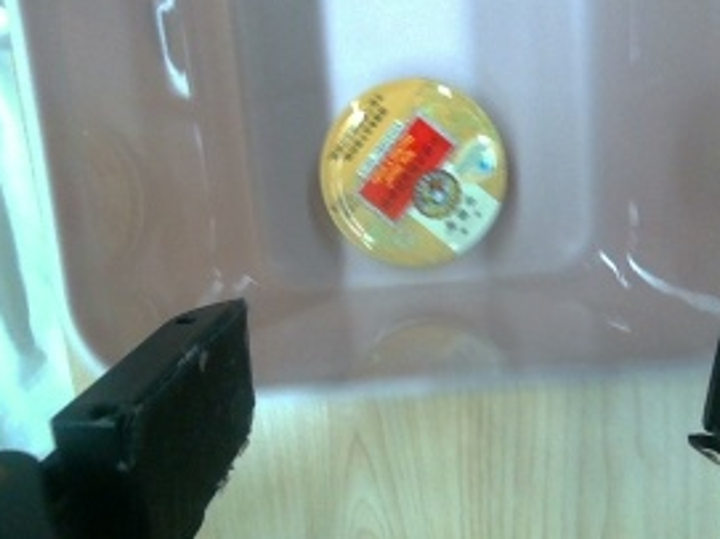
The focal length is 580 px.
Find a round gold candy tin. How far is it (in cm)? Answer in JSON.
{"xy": [413, 155], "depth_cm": 23.5}
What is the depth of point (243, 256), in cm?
25.4
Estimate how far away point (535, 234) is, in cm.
25.2
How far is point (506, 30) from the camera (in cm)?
23.7
